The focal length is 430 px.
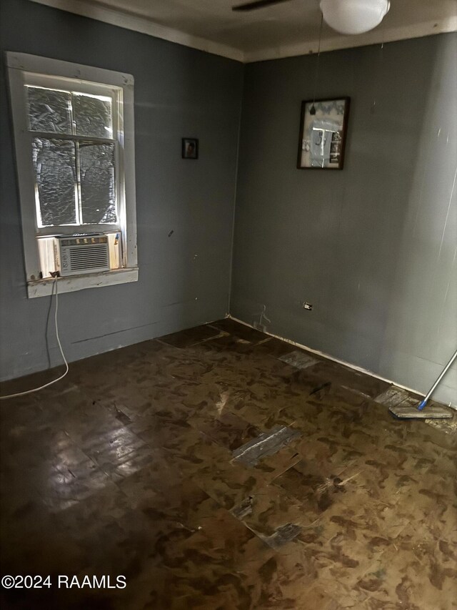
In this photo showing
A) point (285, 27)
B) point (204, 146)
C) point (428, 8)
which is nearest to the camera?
point (428, 8)

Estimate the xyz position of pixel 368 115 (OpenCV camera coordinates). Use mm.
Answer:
(985, -1329, 3025)

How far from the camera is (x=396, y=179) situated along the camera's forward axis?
9.70 ft

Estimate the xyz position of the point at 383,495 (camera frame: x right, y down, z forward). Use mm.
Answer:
(760, 937, 2117)

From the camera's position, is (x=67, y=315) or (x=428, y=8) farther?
(x=67, y=315)

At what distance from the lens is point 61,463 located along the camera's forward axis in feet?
7.21

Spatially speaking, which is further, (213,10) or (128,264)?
(128,264)

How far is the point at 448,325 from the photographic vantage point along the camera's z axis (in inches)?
113

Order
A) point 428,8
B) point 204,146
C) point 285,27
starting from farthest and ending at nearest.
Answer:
point 204,146, point 285,27, point 428,8

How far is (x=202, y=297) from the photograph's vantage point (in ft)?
13.2

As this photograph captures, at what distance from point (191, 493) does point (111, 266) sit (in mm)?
1884

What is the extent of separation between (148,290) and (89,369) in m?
0.81

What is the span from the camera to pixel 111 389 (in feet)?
9.50

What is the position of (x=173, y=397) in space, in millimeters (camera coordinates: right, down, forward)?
(-365, 612, 2840)

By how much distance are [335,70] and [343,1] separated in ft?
3.62

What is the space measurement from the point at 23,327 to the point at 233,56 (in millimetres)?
2742

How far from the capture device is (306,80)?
3334 mm

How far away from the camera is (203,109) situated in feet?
11.7

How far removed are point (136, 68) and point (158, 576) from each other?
122 inches

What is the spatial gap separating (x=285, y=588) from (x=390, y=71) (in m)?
3.03

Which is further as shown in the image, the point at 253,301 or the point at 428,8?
the point at 253,301

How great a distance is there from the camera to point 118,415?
2.62 meters

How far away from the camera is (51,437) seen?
2.39 metres
